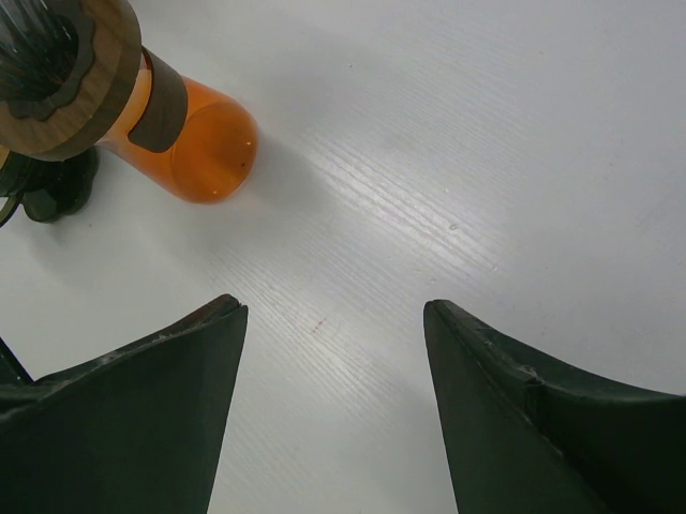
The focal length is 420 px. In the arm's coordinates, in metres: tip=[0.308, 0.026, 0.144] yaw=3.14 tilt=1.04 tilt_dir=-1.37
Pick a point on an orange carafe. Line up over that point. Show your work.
Orange carafe: at (210, 157)
Where the gripper would land: (402, 309)
Gap right in the picture ≈ -0.125 m
Gap up in the picture ≈ 0.104 m
Picture right, in the arm's axes = (cos(yaw), sin(yaw)) = (cos(3.14), sin(3.14)) = (-1.000, 0.002)
Picture up, in the arm's axes = (-sin(yaw), cos(yaw)) = (-0.002, -1.000)
Move = gap right · picture right + gap up · picture up = -0.125 · (-1.000, 0.002) + 0.104 · (-0.002, -1.000) = (0.125, -0.104) m
Goal = tip + move = (0.308, 0.026) + (0.125, -0.104) = (0.433, -0.078) m
Distance to move = √(0.125² + (-0.104)²) = 0.163 m
Lined up already (within 0.02 m)? 0.163 ≥ 0.02, so no
